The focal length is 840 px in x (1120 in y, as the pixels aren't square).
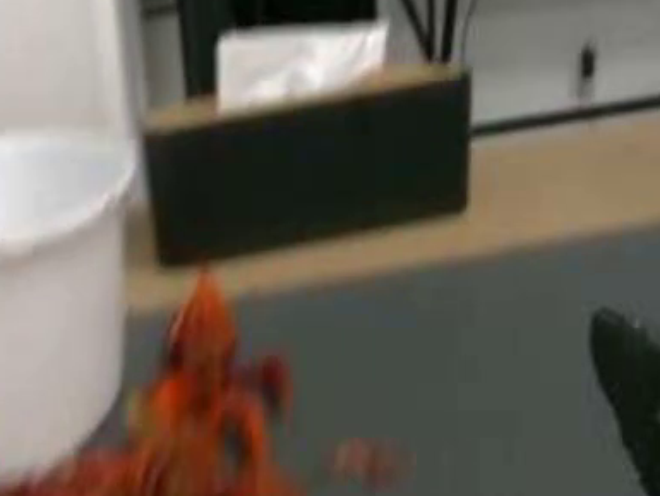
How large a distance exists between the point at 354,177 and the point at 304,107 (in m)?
0.053

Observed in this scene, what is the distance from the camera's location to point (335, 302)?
0.519m

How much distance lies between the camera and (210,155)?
0.568 meters

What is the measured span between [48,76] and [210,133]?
179mm

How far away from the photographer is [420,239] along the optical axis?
0.599 meters

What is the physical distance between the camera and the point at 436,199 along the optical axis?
0.620 m

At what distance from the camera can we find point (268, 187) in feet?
1.916

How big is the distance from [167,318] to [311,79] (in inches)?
7.26

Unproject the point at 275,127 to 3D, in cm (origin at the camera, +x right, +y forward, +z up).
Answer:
(-3.9, 57.5, 6.1)

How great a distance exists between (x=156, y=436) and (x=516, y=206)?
1.205ft

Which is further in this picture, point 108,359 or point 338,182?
point 338,182

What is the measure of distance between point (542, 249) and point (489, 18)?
2.510 metres

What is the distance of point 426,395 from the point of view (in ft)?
1.374

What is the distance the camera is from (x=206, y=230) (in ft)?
1.908

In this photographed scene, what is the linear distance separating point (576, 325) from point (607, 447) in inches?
4.10

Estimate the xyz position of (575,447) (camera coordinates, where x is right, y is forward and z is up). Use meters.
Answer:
(0.100, 0.375, -0.063)

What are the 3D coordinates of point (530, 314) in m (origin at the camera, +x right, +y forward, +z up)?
(0.106, 0.485, -0.028)

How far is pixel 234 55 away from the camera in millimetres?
621

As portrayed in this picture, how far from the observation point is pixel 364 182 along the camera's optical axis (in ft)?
1.973
